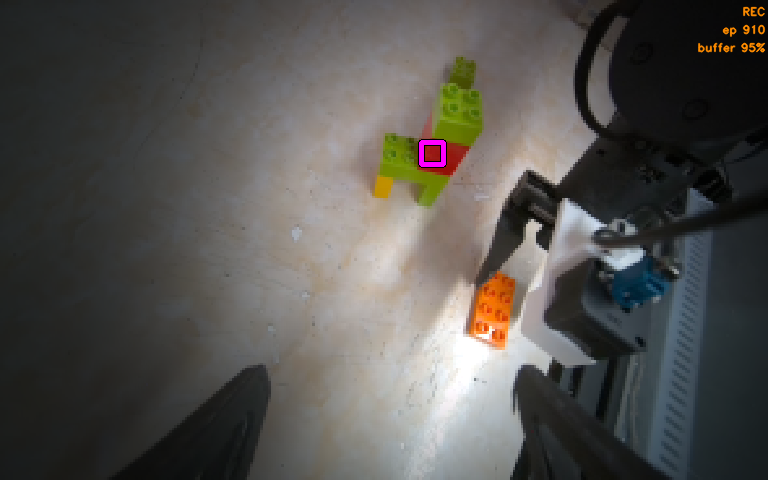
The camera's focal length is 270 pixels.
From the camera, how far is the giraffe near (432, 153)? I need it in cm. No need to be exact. 21
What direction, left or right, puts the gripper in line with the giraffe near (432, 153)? right
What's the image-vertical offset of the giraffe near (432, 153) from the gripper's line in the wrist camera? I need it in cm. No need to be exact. up 4
